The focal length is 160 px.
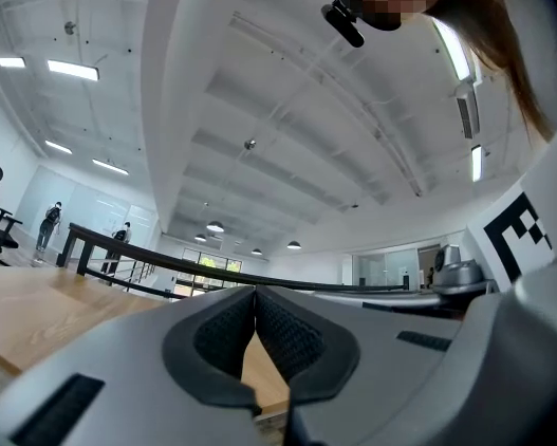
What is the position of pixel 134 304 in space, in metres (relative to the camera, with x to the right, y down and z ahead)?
(-0.640, 0.399, 0.525)

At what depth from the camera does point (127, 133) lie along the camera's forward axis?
2678mm

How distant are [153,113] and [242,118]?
2.045 meters

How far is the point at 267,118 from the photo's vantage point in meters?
2.639

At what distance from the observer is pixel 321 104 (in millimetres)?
2333

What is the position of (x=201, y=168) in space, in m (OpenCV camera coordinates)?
(-2.284, -1.622, 4.247)

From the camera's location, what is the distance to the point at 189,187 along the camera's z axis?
4888mm

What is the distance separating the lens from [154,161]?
1733 millimetres

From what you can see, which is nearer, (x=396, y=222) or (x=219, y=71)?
(x=219, y=71)

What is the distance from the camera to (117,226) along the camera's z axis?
349.5 centimetres

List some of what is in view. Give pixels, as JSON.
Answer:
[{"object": "tabletop", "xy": [2, 311]}]

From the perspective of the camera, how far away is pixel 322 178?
4365mm

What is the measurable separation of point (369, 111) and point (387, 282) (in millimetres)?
5921

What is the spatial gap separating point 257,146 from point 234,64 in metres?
1.844

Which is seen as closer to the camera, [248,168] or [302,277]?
[248,168]

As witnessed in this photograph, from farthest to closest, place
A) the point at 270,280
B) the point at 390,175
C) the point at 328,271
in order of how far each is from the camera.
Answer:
1. the point at 328,271
2. the point at 390,175
3. the point at 270,280

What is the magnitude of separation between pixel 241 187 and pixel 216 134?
216.9cm

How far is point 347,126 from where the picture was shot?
106.37 inches
